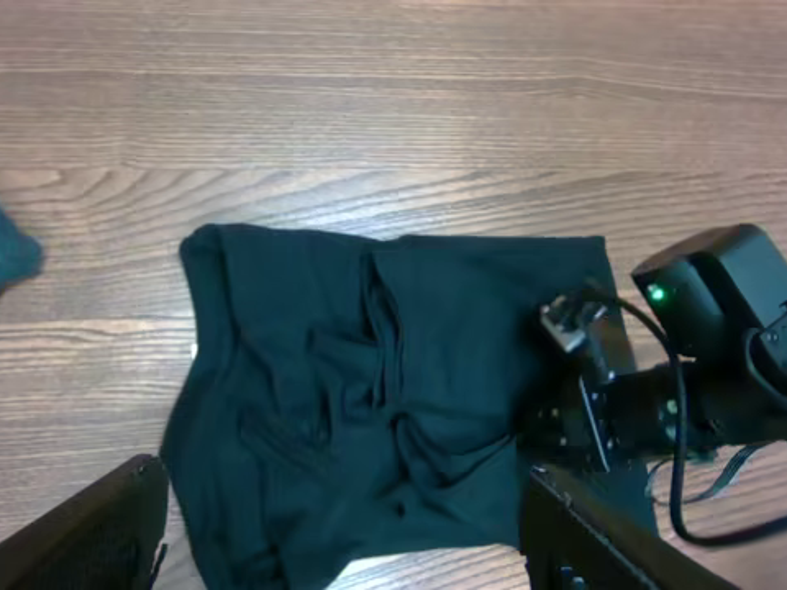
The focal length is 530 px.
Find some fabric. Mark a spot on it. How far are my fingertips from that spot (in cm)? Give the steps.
Where the fingertips would meet: pixel (342, 485), depth ≈ 9.5 cm
Fabric: pixel (373, 363), depth ≈ 43.1 cm
Forward = object depth − fingertip depth = 43.1 − 9.5 = 33.6 cm
Right of the fingertips ≈ 2.1 cm
Down from the fingertips ≈ 2.0 cm
Straight-line distance = √(forward² + right² + down²) = √(33.6² + 2.1² + 2.0²) = 33.7 cm
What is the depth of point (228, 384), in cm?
40.8
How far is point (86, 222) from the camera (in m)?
0.422
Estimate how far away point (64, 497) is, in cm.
38.2
